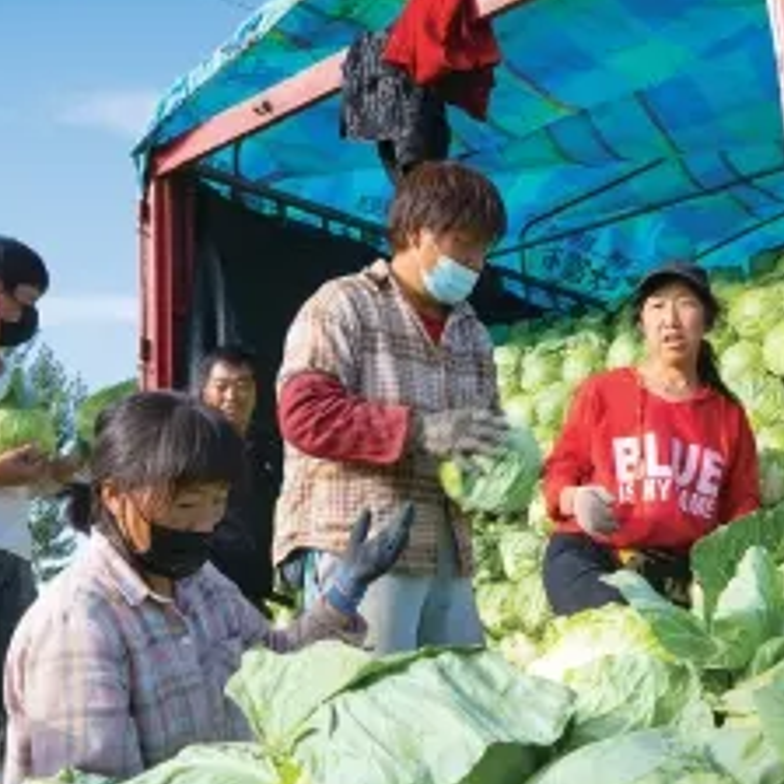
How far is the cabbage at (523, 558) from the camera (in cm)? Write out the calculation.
Edges: (519, 529), (519, 581)
True size ≈ 25.2 cm
Size in pixels = 581 − 529 = 52 px
Focal length ≈ 1220 px
Depth = focal length × true size ÷ size in pixels = 1220 × 25.2 ÷ 52 = 591.2 cm
